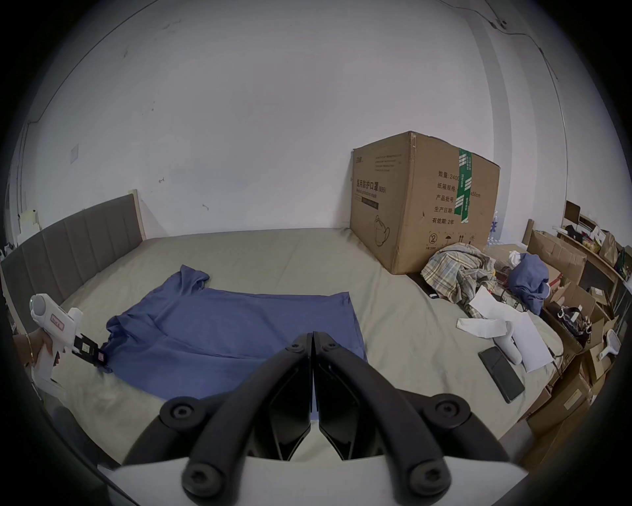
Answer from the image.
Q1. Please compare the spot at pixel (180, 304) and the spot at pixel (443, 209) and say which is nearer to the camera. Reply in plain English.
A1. Between the spot at pixel (180, 304) and the spot at pixel (443, 209), the one closer to the camera is the spot at pixel (180, 304).

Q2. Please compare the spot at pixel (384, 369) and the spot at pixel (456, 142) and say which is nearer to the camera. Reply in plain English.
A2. Between the spot at pixel (384, 369) and the spot at pixel (456, 142), the one closer to the camera is the spot at pixel (384, 369).

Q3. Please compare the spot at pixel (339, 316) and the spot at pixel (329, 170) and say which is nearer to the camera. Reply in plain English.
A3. Between the spot at pixel (339, 316) and the spot at pixel (329, 170), the one closer to the camera is the spot at pixel (339, 316).

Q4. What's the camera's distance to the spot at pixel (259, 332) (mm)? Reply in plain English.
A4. The spot at pixel (259, 332) appears at a camera distance of 382 mm.

